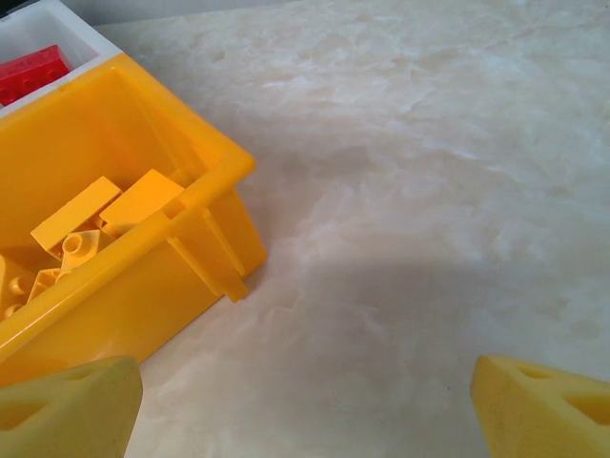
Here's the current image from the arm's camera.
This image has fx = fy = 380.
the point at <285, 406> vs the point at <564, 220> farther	The point at <564, 220>.
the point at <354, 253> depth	20.1 centimetres.
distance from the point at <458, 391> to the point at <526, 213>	10.3 centimetres.
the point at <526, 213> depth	19.8 centimetres.
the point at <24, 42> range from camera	25.5 centimetres.
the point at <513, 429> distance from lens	7.7 centimetres.
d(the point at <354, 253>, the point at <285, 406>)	8.3 centimetres.
